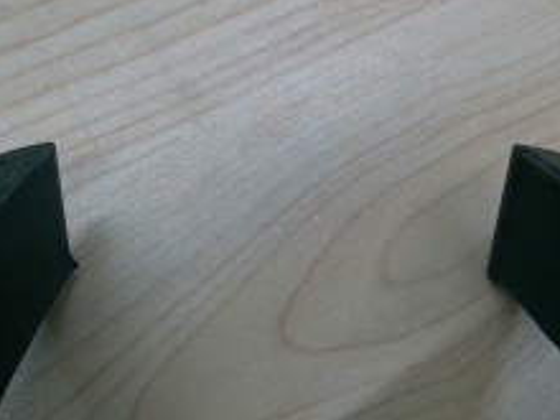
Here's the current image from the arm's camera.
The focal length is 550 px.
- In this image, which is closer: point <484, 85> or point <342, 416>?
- Point <342, 416>.
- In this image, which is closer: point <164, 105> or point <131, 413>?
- Point <131, 413>.
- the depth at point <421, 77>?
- 12.1 centimetres.
